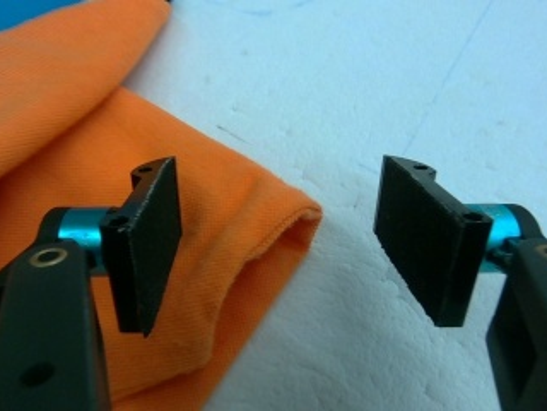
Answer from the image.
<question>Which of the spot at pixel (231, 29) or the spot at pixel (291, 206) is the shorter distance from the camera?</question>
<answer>the spot at pixel (291, 206)</answer>
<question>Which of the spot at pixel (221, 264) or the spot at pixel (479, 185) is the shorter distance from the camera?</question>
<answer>the spot at pixel (221, 264)</answer>
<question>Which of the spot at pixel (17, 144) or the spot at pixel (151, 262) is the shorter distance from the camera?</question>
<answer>the spot at pixel (151, 262)</answer>
